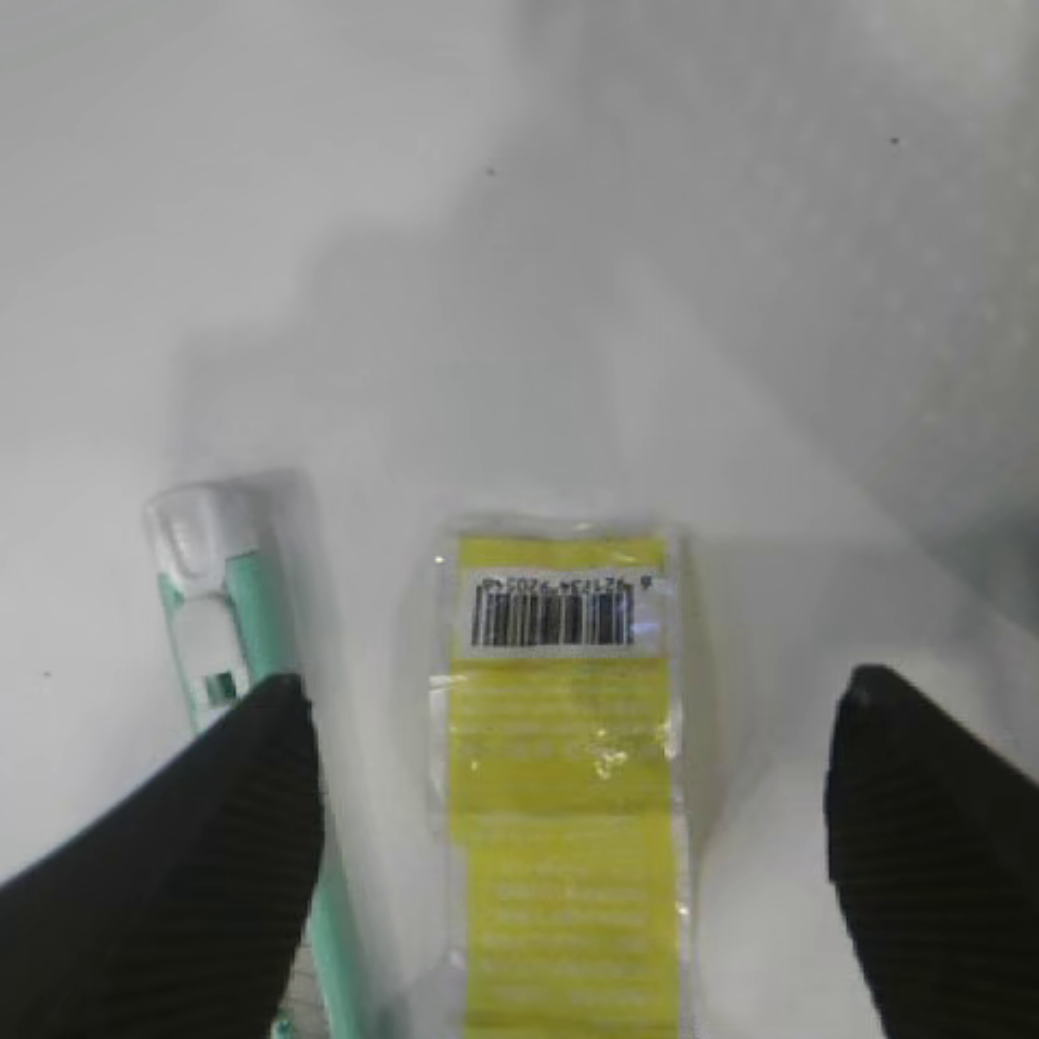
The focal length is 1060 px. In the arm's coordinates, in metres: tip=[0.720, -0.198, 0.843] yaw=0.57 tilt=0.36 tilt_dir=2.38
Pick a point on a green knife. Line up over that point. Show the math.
Green knife: pixel (228, 628)
Going straight down, the gripper lands at: (583, 626)
Gap right in the image ≈ -0.054 m
Gap up in the image ≈ 0.000 m
Image right, in the arm's axes = (cos(yaw), sin(yaw)) = (cos(0.57), sin(0.57)) = (0.842, 0.540)
Image up, in the arm's axes = (-sin(yaw), cos(yaw)) = (-0.540, 0.842)
Move = gap right × image right + gap up × image up = -0.054 × (0.842, 0.540) + 0.000 × (-0.540, 0.842) = (-0.045, -0.029) m
Goal = tip + move = (0.720, -0.198) + (-0.045, -0.029) = (0.675, -0.227) m
Distance to move = √((-0.045)² + (-0.029)²) = 0.054 m
Lined up already (within 0.02 m)? 0.054 ≥ 0.02, so no
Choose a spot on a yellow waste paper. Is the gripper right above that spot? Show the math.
Yellow waste paper: pixel (561, 804)
Going straight down, the gripper lands at: (583, 626)
Gap right in the image ≈ -0.003 m
Gap up in the image ≈ -0.025 m
Image right, in the arm's axes = (cos(yaw), sin(yaw)) = (cos(0.57), sin(0.57)) = (0.842, 0.540)
Image up, in the arm's axes = (-sin(yaw), cos(yaw)) = (-0.540, 0.842)
Move = gap right × image right + gap up × image up = -0.003 × (0.842, 0.540) + (-0.025) × (-0.540, 0.842) = (0.011, -0.023) m
Goal = tip + move = (0.720, -0.198) + (0.011, -0.023) = (0.731, -0.221) m
Distance to move = √(0.011² + (-0.023)²) = 0.025 m
Lined up (within 0.02 m)? 0.025 ≥ 0.02, so no
